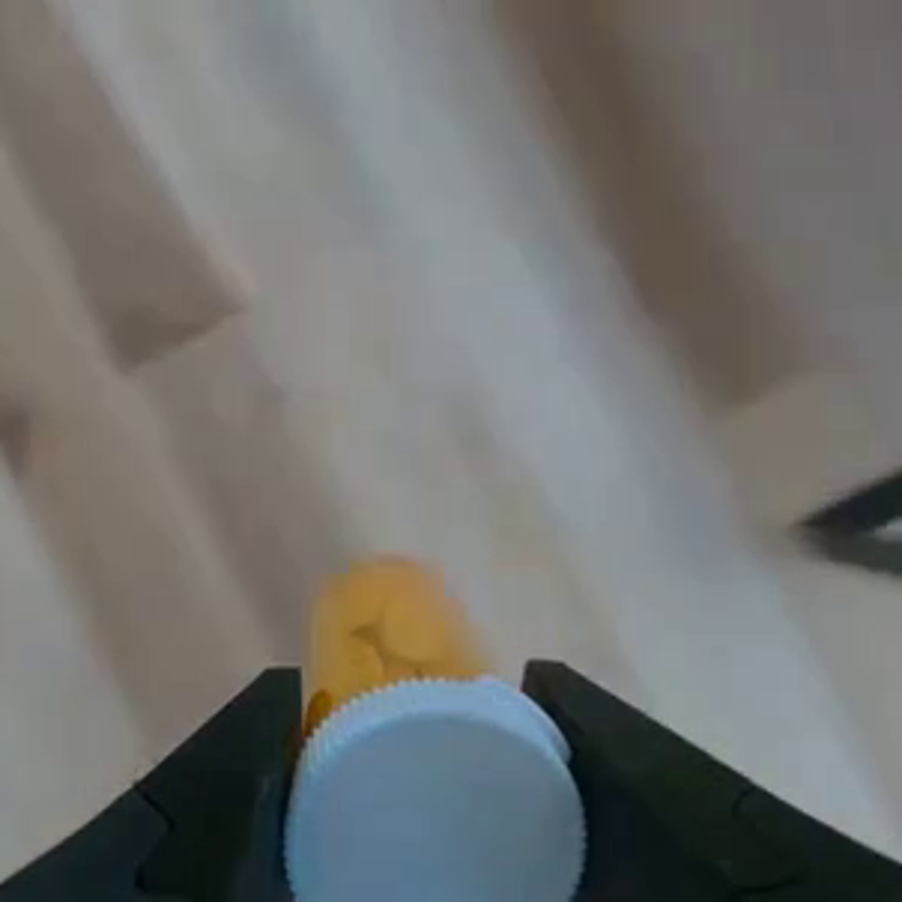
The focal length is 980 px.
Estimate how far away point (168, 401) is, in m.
0.274
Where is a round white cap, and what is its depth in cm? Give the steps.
Position in the image: (437, 825)
Opposite edges: (288, 828), (583, 828)
Size in the image = 583 - 288 = 295 px
True size ≈ 2.5 cm
Depth = focal length × true size / size in the image = 980 × 2.5 / 295 = 8.3 cm
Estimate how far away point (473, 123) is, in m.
0.255
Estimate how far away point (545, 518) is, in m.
0.260
